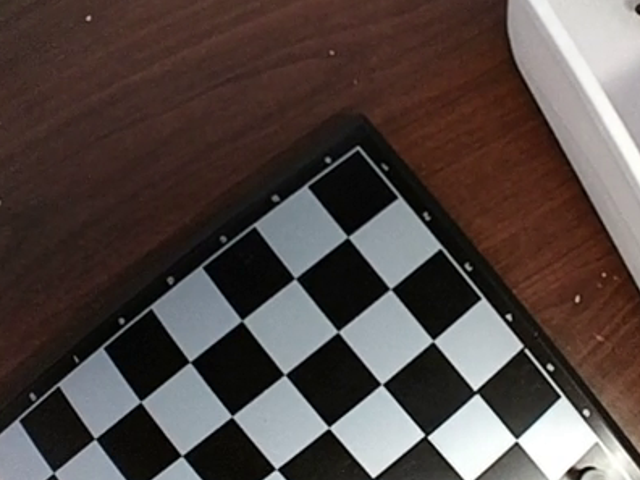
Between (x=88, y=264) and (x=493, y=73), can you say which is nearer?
(x=88, y=264)

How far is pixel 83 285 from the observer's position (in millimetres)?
268

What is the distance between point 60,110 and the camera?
288mm

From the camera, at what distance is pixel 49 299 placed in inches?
10.49

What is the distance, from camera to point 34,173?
0.920 ft

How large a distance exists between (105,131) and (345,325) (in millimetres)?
168

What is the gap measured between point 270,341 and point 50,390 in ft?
0.377

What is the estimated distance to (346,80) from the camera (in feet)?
0.949

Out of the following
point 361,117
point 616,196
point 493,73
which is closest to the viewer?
point 616,196

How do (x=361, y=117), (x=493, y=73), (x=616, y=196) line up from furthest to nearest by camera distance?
(x=493, y=73)
(x=361, y=117)
(x=616, y=196)

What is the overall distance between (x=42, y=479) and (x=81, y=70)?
22.5 cm

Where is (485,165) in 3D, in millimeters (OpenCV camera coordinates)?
(88, -40, 280)

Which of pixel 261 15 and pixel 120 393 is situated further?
pixel 261 15

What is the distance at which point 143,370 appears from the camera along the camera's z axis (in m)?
0.244

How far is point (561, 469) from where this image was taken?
0.765ft

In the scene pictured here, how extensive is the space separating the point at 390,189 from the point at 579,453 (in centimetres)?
16.3

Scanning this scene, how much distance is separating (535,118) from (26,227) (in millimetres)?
291

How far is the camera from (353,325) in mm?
248

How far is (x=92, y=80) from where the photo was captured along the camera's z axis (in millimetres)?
291

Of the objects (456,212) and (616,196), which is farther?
(456,212)

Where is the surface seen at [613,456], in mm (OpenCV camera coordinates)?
(147, 112, 234)

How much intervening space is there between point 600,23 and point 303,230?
0.231 meters

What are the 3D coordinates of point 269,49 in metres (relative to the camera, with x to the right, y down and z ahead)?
(-0.030, -0.107, 0.293)
